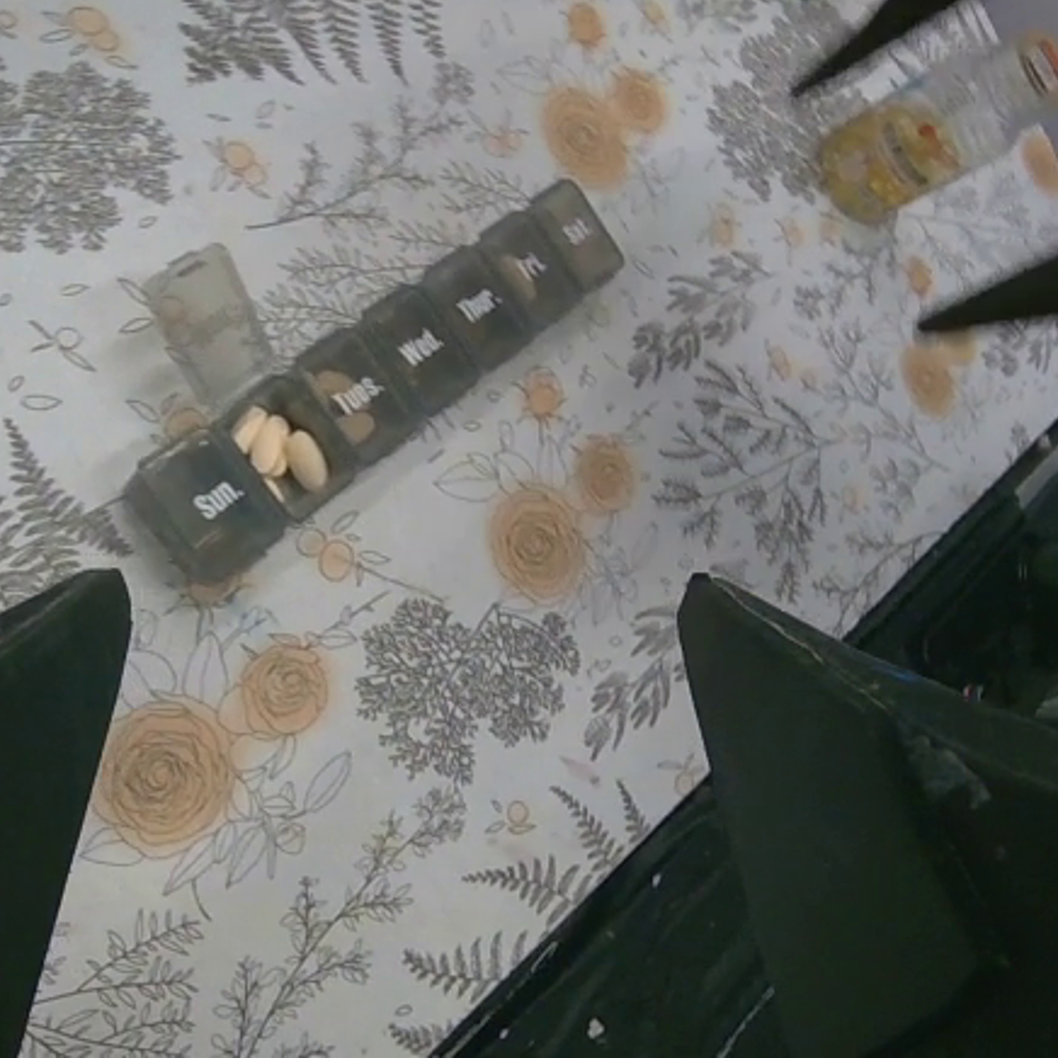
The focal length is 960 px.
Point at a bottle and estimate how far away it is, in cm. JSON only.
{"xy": [962, 112], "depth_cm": 41.0}
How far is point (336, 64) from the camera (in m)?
0.34
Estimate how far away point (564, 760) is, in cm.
32.1
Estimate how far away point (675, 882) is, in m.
0.34
